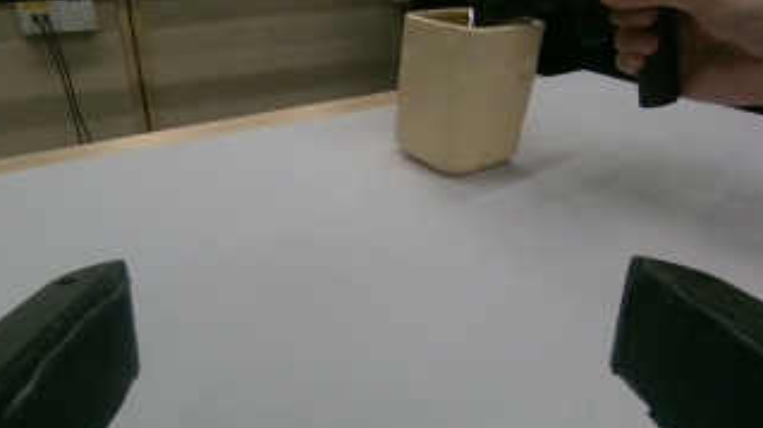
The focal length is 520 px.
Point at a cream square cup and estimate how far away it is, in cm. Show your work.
Location: (469, 65)
Endpoints: (453, 174), (474, 27)
Size in the image = √((474 - 453)² + (174 - 27)²) = 148 px
Physical size ≈ 10.4 cm
Distance from the camera = focal length · physical size / size in the image = 520 · 10.4 / 148 = 36.5 cm
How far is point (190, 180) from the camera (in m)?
0.39
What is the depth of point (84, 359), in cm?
7.6
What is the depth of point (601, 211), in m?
0.36
